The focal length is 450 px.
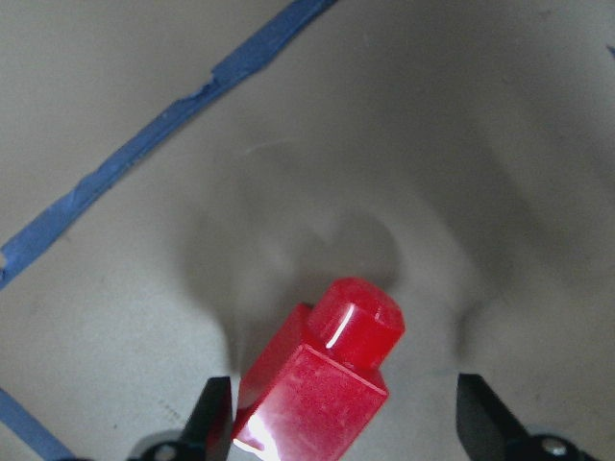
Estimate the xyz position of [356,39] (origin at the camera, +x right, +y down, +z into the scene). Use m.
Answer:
(0.014, -0.057, 0.134)

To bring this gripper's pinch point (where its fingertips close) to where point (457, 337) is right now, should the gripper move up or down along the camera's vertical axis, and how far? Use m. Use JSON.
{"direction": "up", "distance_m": 0.020}

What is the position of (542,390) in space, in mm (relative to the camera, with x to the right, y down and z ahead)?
(86, 59, 165)

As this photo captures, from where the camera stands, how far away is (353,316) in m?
0.127

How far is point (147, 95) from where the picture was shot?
5.33 inches

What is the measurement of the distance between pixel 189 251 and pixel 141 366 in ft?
0.150

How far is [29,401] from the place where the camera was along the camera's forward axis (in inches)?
6.19

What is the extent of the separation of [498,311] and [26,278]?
0.160 meters

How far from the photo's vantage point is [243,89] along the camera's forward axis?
0.447 feet

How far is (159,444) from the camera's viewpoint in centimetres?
10.6

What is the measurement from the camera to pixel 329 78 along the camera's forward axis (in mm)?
137

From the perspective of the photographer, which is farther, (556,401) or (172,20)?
(556,401)

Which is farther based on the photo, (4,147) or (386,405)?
(386,405)

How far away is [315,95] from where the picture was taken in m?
0.138

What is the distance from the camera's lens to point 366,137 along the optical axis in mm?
141

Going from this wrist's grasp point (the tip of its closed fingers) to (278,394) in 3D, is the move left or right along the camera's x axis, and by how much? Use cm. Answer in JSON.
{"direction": "left", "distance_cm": 2.1}

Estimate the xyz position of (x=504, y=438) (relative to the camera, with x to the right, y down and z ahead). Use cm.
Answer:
(4.9, 5.2, 11.2)

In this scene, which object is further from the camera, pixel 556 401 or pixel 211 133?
pixel 556 401

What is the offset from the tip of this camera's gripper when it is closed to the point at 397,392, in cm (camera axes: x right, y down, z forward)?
(2.0, 0.1, 0.3)

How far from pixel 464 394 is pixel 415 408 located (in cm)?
2.9

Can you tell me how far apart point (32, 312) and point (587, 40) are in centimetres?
19.9

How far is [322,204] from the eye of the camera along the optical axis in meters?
0.145

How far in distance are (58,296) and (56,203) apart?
0.032 metres

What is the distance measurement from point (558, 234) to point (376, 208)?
0.063m

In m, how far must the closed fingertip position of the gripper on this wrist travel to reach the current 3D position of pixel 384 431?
0.025
